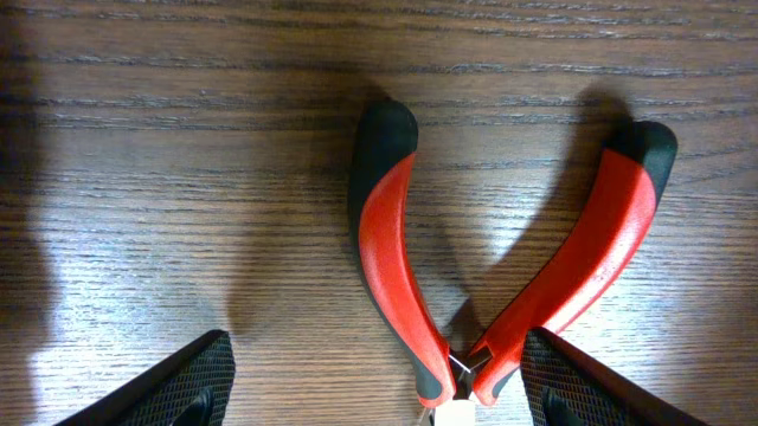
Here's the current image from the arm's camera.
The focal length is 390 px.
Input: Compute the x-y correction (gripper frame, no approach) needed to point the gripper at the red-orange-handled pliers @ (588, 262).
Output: right 5.0 cm, then up 2.2 cm
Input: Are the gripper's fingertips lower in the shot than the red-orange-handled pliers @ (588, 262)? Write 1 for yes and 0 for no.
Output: 1
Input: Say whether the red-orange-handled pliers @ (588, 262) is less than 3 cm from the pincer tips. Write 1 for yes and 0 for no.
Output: 0
